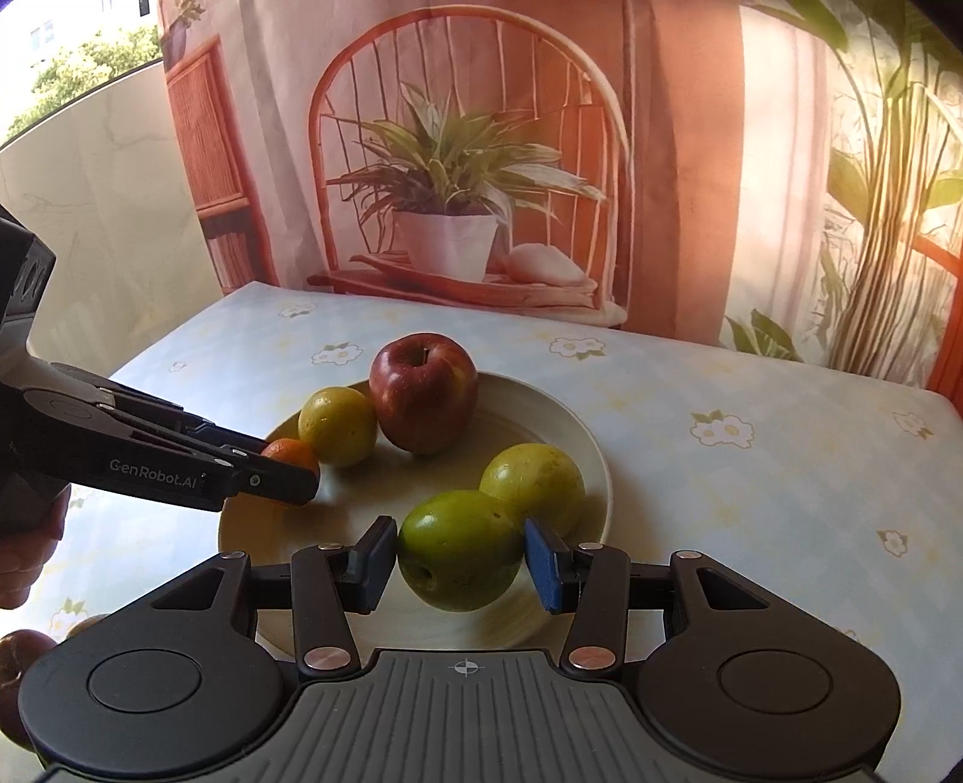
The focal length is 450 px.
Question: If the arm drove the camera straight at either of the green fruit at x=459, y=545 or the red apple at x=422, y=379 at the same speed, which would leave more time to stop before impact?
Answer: The red apple.

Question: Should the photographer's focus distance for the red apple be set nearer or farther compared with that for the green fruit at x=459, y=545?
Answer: Farther.

